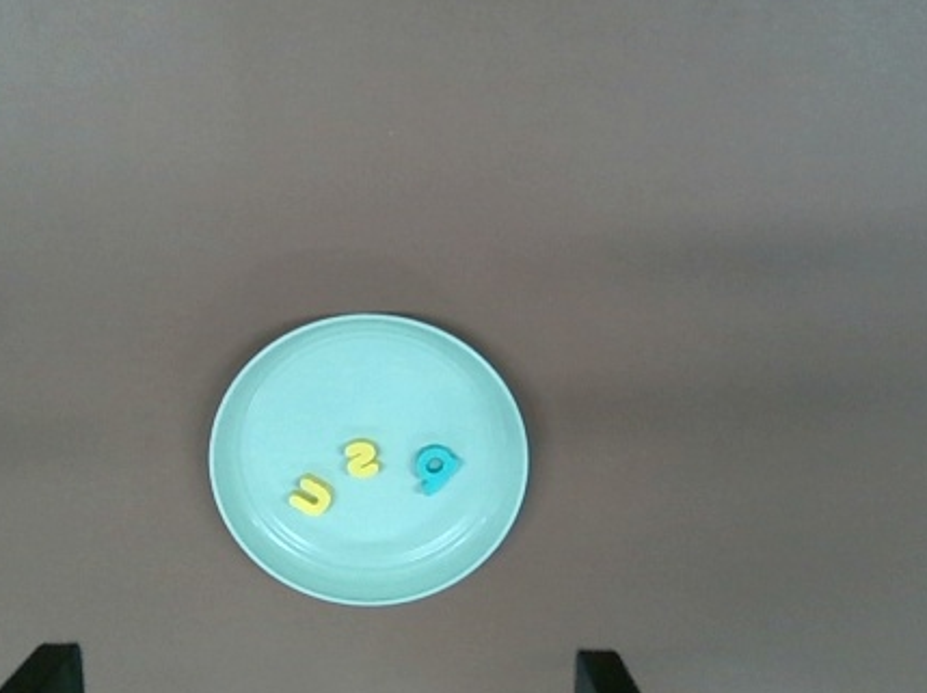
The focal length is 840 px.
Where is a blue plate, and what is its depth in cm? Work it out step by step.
Position in the image: (390, 521)
Opposite edges: (210, 460), (528, 460)
Apparent size = 528 - 210 = 318 px
True size: about 19.8 cm
Distance = focal length * true size / apparent size = 840 * 19.8 / 318 = 52.3 cm
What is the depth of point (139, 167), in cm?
48.8
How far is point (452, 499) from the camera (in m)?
0.546
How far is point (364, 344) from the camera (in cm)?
51.5
